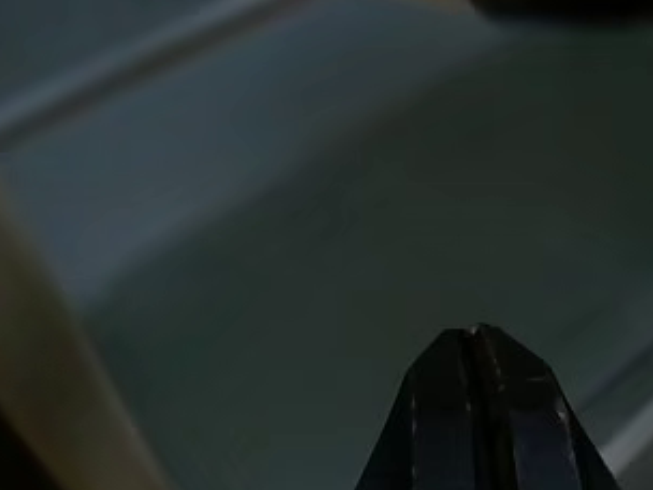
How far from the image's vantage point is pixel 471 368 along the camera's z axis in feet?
0.29

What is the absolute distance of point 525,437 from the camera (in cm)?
7.7

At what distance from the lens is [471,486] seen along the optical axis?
7.5cm

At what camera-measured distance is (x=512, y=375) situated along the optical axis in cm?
8.4

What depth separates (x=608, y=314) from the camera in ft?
1.43

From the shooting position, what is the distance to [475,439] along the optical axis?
80 millimetres

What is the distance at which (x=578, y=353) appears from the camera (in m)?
0.42
